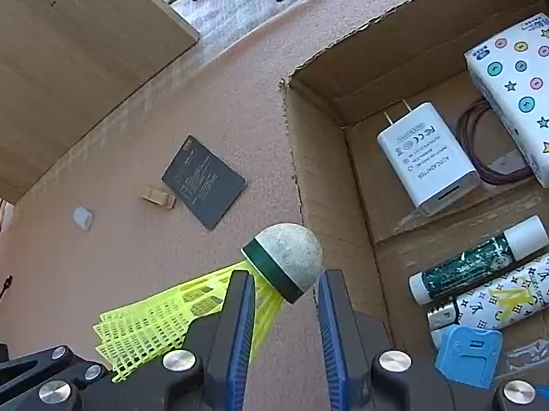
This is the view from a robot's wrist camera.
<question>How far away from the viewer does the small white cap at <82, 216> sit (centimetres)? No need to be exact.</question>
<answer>44 cm.</answer>
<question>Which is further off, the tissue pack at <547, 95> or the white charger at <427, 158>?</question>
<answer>The white charger.</answer>
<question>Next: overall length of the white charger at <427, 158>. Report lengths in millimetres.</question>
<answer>51 mm.</answer>
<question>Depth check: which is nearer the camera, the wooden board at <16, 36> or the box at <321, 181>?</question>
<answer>The box.</answer>
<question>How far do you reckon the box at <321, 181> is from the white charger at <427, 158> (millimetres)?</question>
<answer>54 mm.</answer>
